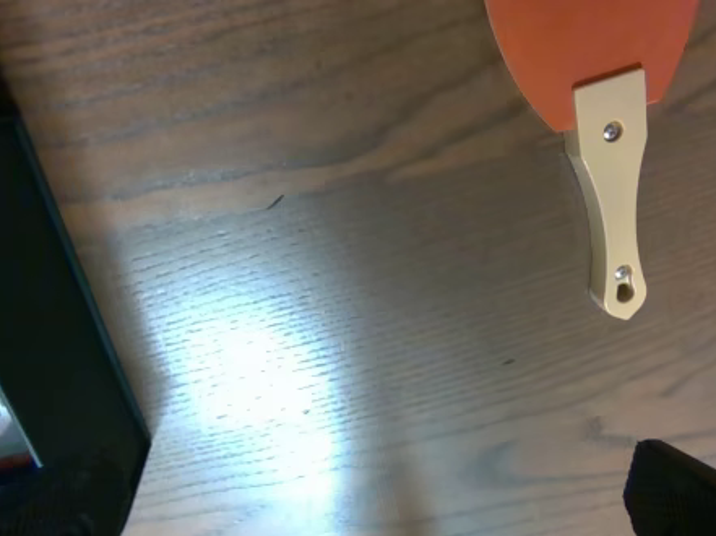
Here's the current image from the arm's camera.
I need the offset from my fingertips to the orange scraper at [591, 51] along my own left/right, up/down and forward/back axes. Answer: The orange scraper at [591, 51] is 9.5 cm right, 7.1 cm up and 18.1 cm forward.
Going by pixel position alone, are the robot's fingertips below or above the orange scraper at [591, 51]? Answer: The robot's fingertips appear below the orange scraper at [591, 51] in the image.
